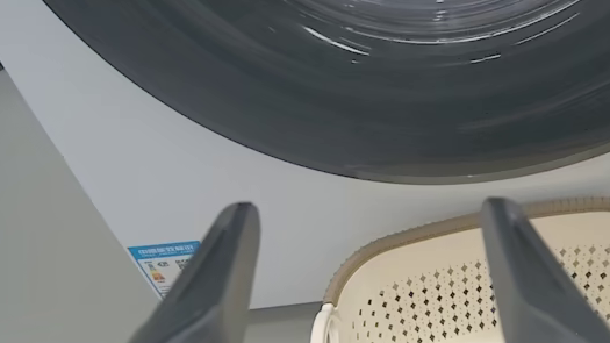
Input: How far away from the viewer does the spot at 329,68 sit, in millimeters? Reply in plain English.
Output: The camera is separated from the spot at 329,68 by 344 mm.
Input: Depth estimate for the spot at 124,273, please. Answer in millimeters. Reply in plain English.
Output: Seen from the camera, the spot at 124,273 lies at a depth of 663 mm.
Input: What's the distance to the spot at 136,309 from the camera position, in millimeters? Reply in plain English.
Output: The distance between the lens and the spot at 136,309 is 621 mm.
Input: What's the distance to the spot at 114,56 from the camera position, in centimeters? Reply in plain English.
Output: The spot at 114,56 is at a depth of 33.8 cm.
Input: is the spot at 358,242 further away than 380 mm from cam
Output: yes
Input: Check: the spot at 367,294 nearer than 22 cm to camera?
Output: no
